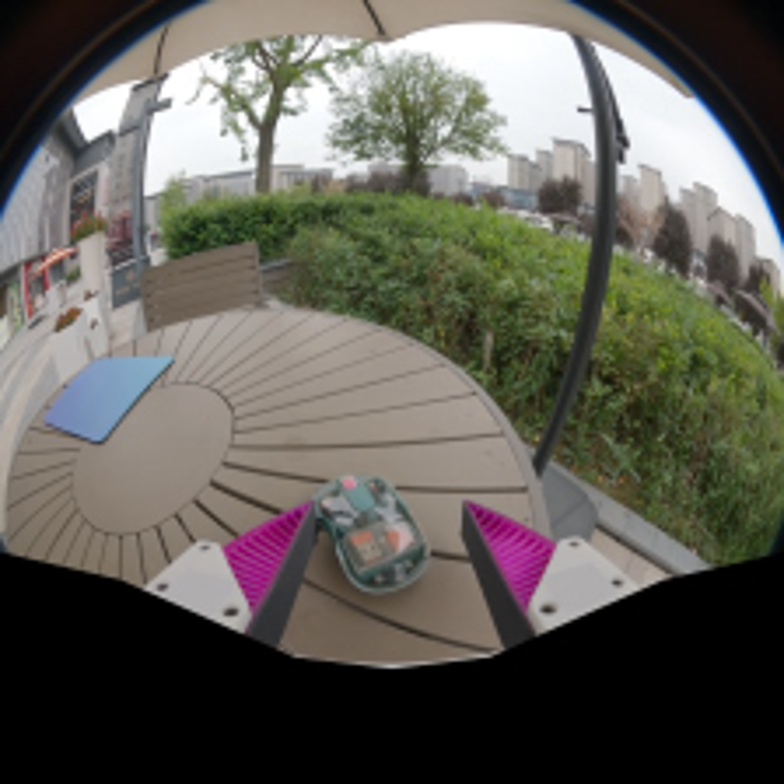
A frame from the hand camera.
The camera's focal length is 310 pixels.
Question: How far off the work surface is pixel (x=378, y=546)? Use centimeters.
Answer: Its height is 3.3 cm.

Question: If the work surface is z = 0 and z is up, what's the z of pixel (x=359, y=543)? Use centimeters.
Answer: Its height is 3.3 cm.

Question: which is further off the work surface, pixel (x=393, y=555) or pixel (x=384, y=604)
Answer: It's pixel (x=393, y=555).

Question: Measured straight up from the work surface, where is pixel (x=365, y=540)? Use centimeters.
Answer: Its height is 3.4 cm.

